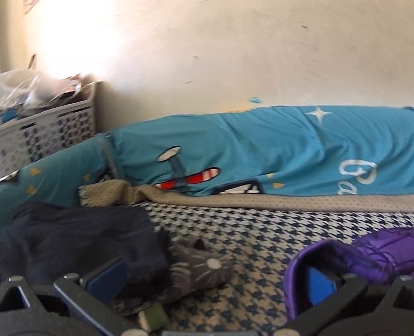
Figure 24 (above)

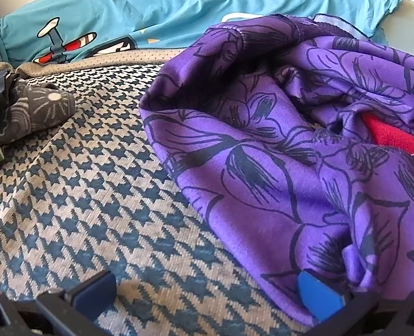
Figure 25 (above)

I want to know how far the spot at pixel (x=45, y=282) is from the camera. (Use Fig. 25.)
5.5 inches
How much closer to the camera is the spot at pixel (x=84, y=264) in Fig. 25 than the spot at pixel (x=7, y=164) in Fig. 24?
12.2 inches
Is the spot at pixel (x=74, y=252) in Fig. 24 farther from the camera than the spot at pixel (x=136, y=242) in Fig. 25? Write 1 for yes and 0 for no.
1
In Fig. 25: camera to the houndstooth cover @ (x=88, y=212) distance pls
7.4 inches
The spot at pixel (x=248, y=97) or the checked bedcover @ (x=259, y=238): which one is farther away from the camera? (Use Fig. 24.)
The spot at pixel (x=248, y=97)
